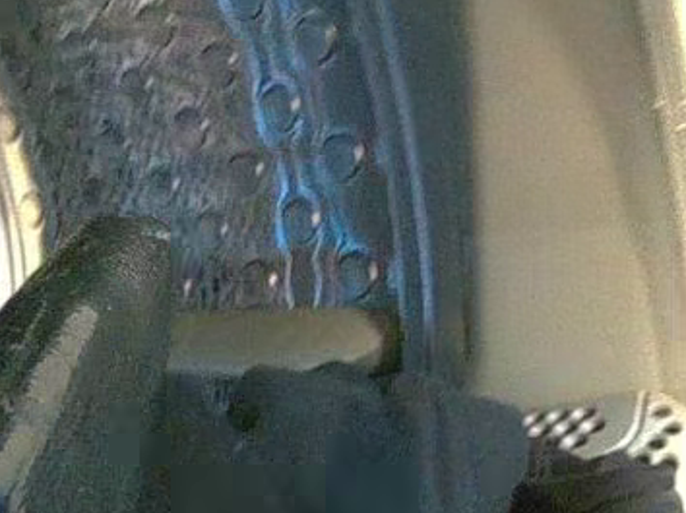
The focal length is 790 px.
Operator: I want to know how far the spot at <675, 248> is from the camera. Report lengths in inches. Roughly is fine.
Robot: 8 inches
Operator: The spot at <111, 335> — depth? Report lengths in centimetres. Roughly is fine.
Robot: 8 centimetres
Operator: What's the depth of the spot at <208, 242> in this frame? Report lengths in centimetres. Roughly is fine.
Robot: 48 centimetres
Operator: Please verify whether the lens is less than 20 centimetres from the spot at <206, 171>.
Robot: No
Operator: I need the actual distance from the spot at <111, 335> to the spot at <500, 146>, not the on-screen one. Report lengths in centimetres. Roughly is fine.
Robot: 19 centimetres
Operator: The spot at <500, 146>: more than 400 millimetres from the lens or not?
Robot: No
